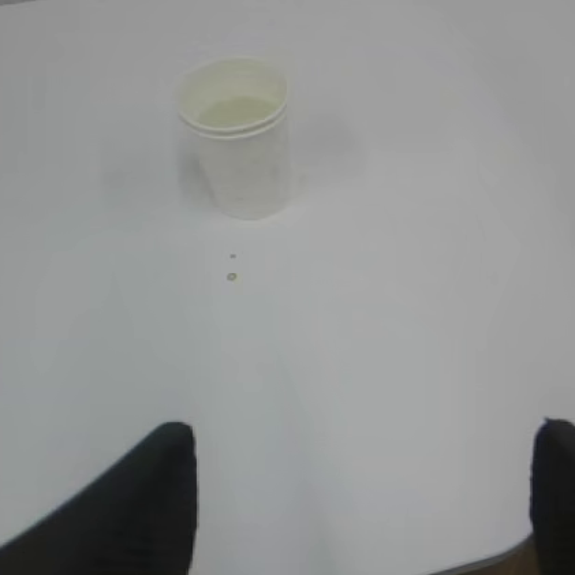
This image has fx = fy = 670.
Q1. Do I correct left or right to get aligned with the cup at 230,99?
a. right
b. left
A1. b

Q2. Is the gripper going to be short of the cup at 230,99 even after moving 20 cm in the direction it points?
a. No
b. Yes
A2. b

